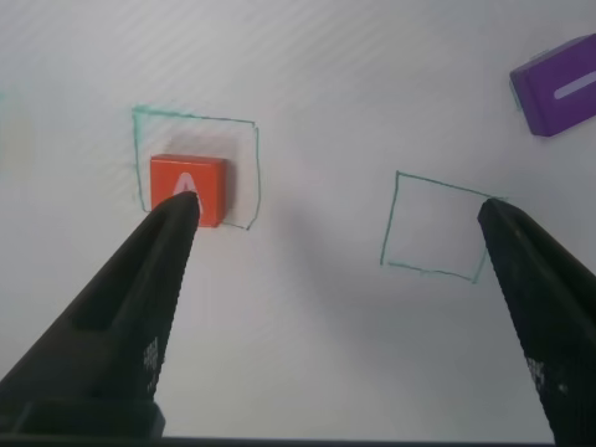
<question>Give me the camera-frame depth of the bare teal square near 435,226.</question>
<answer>I'd estimate 19.1 centimeters.</answer>
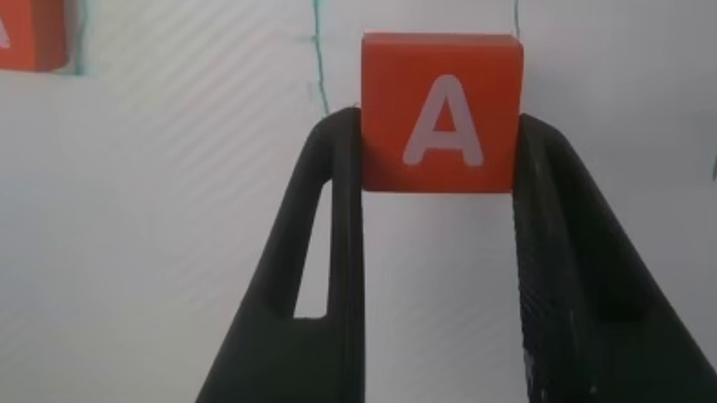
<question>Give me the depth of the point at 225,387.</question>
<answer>I'd estimate 7.4 centimeters.</answer>
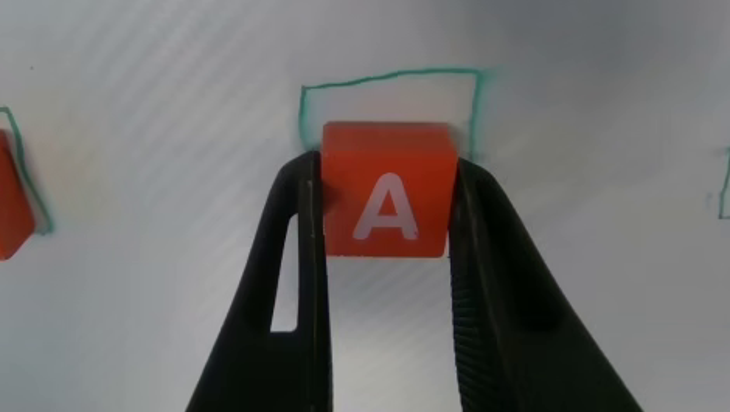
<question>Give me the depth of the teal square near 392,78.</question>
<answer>I'd estimate 11.7 centimeters.</answer>
